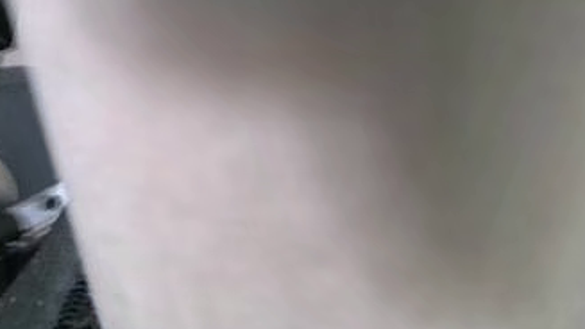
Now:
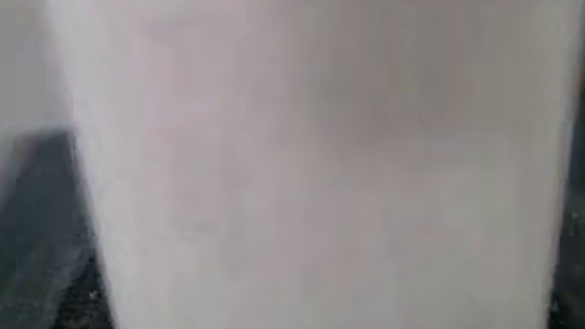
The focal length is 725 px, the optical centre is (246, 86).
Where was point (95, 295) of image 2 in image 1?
on the gripper
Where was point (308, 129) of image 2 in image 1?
out of view
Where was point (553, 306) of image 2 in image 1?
on the gripper
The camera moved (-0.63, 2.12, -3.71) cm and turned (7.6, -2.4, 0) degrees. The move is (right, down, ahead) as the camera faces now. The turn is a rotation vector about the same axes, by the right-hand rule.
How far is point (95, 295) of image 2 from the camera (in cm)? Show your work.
Match in image 1: it moves with the camera, so can't triangulate
Depth by eye ≈ 6.5 cm
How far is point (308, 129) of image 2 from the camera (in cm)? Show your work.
Match in image 1: out of view, so can't triangulate
Depth by eye ≈ 4.9 cm
